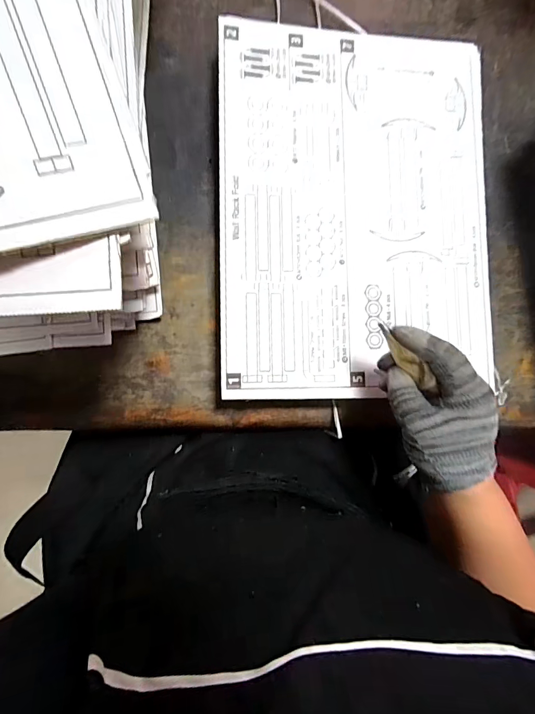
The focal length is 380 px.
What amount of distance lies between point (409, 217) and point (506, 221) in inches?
5.47

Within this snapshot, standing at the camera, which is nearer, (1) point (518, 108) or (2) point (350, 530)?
(2) point (350, 530)

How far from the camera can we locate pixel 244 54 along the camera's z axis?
381 mm

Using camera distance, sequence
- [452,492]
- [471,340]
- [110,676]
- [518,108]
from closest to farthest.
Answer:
[110,676]
[452,492]
[471,340]
[518,108]

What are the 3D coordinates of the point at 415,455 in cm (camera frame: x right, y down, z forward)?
(11.6, 7.7, 29.8)

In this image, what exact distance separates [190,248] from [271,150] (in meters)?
0.127

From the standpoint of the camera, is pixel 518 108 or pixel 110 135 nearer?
pixel 110 135

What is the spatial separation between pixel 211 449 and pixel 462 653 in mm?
266

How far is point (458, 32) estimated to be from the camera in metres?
0.458

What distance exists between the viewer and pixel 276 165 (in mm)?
379

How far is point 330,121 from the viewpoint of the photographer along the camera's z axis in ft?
1.281

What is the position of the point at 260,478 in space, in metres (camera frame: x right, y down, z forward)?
(-0.007, 0.120, 0.373)

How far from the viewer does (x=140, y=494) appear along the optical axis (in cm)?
37.6

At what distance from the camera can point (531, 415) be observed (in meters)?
0.432

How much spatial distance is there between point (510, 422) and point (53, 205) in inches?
19.13

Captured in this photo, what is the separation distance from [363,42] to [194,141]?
0.207m

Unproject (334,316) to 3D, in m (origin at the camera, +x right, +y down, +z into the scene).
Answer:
(0.067, -0.040, 0.376)

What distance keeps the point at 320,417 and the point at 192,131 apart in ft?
1.100

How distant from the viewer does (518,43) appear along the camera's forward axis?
461 millimetres

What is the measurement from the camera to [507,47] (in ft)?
1.502

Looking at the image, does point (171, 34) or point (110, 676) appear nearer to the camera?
point (110, 676)

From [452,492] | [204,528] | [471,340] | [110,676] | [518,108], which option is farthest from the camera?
[518,108]

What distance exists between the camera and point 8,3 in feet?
0.561
